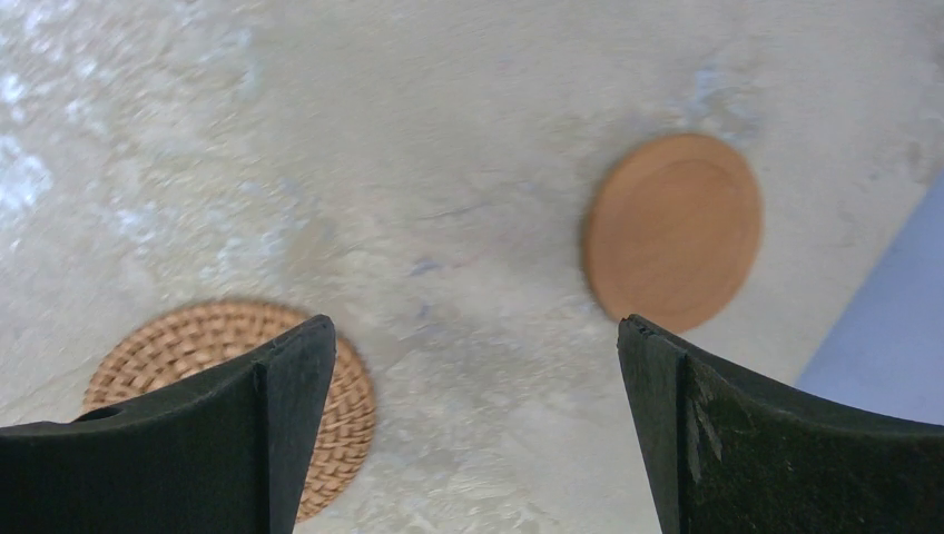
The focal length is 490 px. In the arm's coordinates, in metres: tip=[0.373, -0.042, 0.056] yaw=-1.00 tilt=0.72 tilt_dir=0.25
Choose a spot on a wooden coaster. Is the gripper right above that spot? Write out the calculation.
Wooden coaster: pixel (677, 217)
Going straight down, the gripper lands at: (445, 288)
Error right in the picture: about 0.101 m
Error up in the picture: about 0.026 m
Picture right, in the arm's axes = (cos(yaw), sin(yaw)) = (cos(-1.00), sin(-1.00)) = (0.540, -0.841)
Picture up, in the arm's axes = (-sin(yaw), cos(yaw)) = (0.841, 0.540)
Move = error right * picture right + error up * picture up = 0.101 * (0.540, -0.841) + 0.026 * (0.841, 0.540) = (0.076, -0.071) m
Target = tip + move = (0.373, -0.042) + (0.076, -0.071) = (0.449, -0.113) m
Length of the move = sqrt(0.076^2 + (-0.071)^2) = 0.104 m
Lined up (within 0.02 m)? 0.104 >= 0.02, so no
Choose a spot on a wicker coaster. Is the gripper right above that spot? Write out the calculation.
Wicker coaster: pixel (207, 333)
Going straight down, the gripper lands at: (445, 288)
Error right in the picture: about -0.086 m
Error up in the picture: about -0.010 m
Picture right, in the arm's axes = (cos(yaw), sin(yaw)) = (cos(-1.00), sin(-1.00)) = (0.540, -0.841)
Picture up, in the arm's axes = (-sin(yaw), cos(yaw)) = (0.841, 0.540)
Move = error right * picture right + error up * picture up = -0.086 * (0.540, -0.841) + (-0.010) * (0.841, 0.540) = (-0.055, 0.067) m
Target = tip + move = (0.373, -0.042) + (-0.055, 0.067) = (0.318, 0.025) m
Length of the move = sqrt((-0.055)^2 + 0.067^2) = 0.087 m
Lined up (within 0.02 m)? 0.087 >= 0.02, so no
